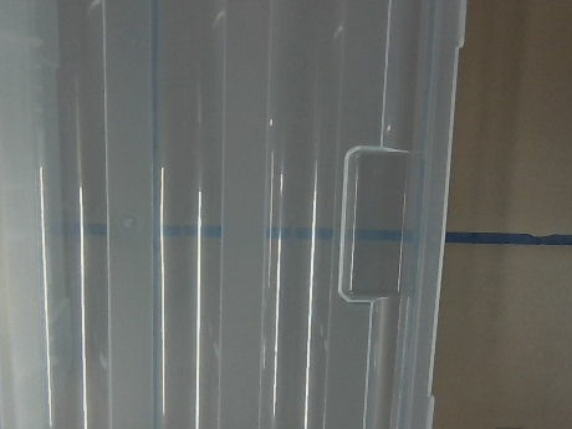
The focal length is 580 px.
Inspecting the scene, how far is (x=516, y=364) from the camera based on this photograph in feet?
1.781

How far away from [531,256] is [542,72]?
162mm

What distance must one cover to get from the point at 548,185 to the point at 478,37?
0.477 feet

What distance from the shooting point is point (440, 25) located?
31.6 centimetres

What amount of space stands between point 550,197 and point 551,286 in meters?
0.083

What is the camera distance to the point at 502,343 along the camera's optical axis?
0.539m

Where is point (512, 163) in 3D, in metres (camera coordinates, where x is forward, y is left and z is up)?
(0.517, -0.200, 0.045)

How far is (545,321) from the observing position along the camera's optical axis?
540 millimetres

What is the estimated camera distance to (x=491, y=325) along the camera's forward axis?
535 mm

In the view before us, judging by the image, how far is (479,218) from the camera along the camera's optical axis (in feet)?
1.707

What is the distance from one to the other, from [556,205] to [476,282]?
99mm

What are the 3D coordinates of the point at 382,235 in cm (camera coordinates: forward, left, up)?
(50.3, -8.3, -1.8)

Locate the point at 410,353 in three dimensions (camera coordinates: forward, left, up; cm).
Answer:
(33.4, -7.2, -8.1)

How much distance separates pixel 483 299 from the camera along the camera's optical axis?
0.531m

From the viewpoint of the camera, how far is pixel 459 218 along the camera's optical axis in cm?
51.8

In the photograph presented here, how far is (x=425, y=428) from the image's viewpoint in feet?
1.115

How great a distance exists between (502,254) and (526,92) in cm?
14.3

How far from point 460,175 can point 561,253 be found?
0.398 feet
